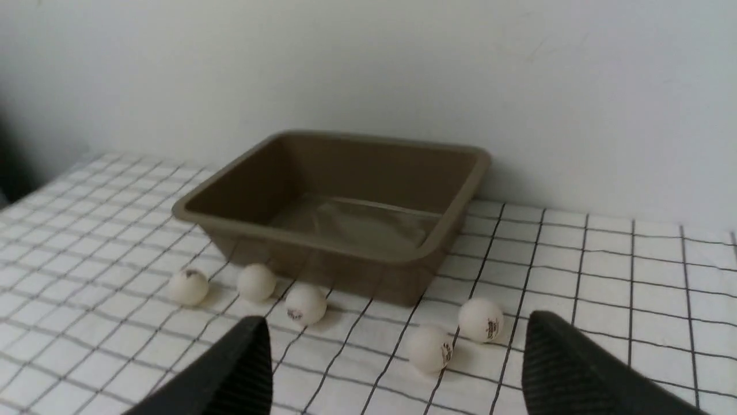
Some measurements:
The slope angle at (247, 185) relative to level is 77 deg.
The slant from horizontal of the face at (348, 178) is 85 deg.
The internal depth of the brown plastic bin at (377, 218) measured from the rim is 3.8 in.
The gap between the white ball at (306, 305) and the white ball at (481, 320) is 5.2 in.
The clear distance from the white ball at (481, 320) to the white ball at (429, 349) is 0.8 in.
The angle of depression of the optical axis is 31 deg.
